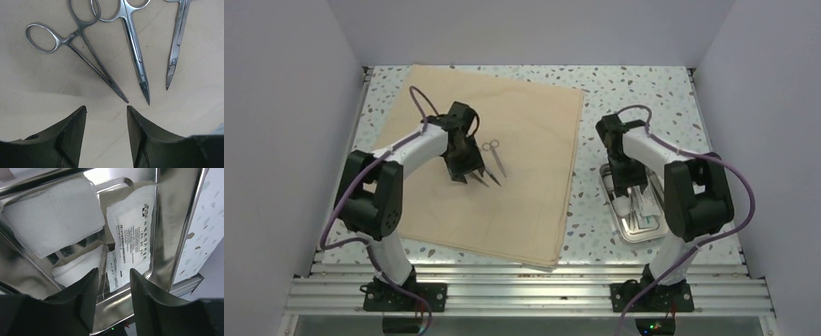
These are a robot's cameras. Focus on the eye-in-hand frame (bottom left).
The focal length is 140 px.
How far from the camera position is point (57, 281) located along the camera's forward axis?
0.167 m

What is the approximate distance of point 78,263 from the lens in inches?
6.27

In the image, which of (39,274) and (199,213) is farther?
(199,213)

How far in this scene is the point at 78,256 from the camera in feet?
0.517

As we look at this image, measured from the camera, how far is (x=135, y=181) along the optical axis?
0.421 feet

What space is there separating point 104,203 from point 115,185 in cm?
1.7

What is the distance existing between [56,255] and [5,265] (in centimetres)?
4.5

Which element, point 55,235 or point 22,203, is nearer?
point 22,203

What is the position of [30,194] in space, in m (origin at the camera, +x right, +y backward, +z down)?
(-0.057, -0.101, -0.040)

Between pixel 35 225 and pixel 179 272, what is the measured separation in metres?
0.302

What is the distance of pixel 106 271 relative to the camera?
189mm

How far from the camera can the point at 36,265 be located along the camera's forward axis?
0.479 ft

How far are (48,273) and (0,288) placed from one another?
0.066 m

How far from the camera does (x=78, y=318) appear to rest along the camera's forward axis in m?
0.073

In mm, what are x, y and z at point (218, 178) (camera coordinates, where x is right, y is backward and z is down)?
(129, -169, -89)

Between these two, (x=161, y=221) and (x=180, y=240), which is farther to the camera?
(x=161, y=221)

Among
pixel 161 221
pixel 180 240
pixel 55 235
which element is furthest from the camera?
pixel 161 221

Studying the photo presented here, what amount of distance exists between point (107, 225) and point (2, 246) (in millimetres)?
94

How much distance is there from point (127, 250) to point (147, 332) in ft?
0.351

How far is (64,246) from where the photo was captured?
0.428 ft

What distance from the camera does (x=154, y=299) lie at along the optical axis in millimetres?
70

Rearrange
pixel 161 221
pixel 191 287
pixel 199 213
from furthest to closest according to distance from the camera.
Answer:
pixel 191 287 > pixel 199 213 > pixel 161 221

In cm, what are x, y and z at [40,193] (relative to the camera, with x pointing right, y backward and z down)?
(-5.0, -10.1, -4.1)
